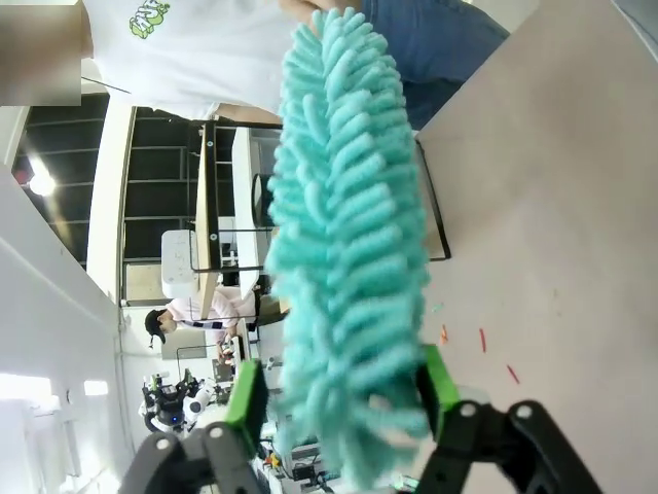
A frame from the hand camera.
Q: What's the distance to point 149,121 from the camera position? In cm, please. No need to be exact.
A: About 526 centimetres from the camera.
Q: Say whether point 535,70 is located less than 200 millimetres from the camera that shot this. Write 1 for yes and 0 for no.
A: 0
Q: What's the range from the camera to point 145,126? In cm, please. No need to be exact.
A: Around 522 centimetres.
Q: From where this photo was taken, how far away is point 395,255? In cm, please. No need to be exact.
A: It's about 13 centimetres away.
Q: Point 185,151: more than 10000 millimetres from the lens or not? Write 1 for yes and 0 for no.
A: 0
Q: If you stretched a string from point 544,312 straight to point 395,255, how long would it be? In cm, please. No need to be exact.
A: Just about 33 centimetres.
